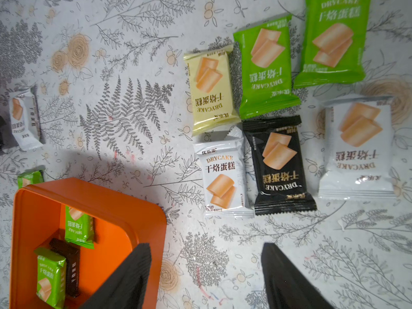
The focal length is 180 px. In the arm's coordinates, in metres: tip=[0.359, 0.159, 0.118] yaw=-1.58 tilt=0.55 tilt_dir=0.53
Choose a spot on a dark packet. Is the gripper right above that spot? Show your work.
Dark packet: at (70, 264)
Going straight down, the gripper lands at: (233, 206)
Error right in the picture ~ -0.231 m
Error up in the picture ~ -0.097 m
Picture right, in the arm's axes = (cos(yaw), sin(yaw)) = (cos(-1.58), sin(-1.58)) = (-0.009, -1.000)
Picture up, in the arm's axes = (-sin(yaw), cos(yaw)) = (1.000, -0.009)
Move = error right * picture right + error up * picture up = -0.231 * (-0.009, -1.000) + (-0.097) * (1.000, -0.009) = (-0.095, 0.232) m
Target = tip + move = (0.359, 0.159) + (-0.095, 0.232) = (0.264, 0.391) m
Distance to move = sqrt((-0.095)**2 + 0.232**2) = 0.251 m
Lined up (within 0.02 m)? 0.251 >= 0.02, so no
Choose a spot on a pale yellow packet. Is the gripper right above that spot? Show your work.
Pale yellow packet: at (211, 88)
Going straight down, the gripper lands at: (233, 206)
Error right in the picture ~ -0.022 m
Error up in the picture ~ 0.113 m
Picture right, in the arm's axes = (cos(yaw), sin(yaw)) = (cos(-1.58), sin(-1.58)) = (-0.009, -1.000)
Picture up, in the arm's axes = (-sin(yaw), cos(yaw)) = (1.000, -0.009)
Move = error right * picture right + error up * picture up = -0.022 * (-0.009, -1.000) + 0.113 * (1.000, -0.009) = (0.113, 0.021) m
Target = tip + move = (0.359, 0.159) + (0.113, 0.021) = (0.472, 0.180) m
Distance to move = sqrt(0.113**2 + 0.021**2) = 0.115 m
Lined up (within 0.02 m)? 0.115 >= 0.02, so no
